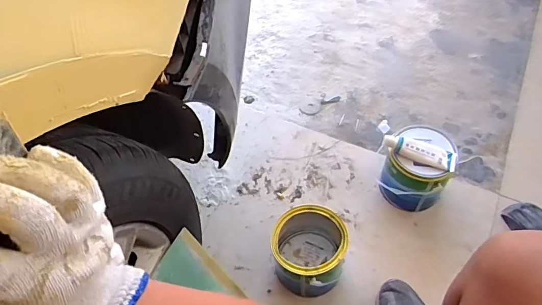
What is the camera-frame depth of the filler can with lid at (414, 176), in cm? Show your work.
Opposite edges: (417, 125), (417, 211)
Actual span parallel to the image plane ≈ 20.7 cm
Apparent span = 211 − 125 = 86 px
Focal length ≈ 400 px
Depth = focal length × actual span / apparent span = 400 × 20.7 / 86 = 96.3 cm
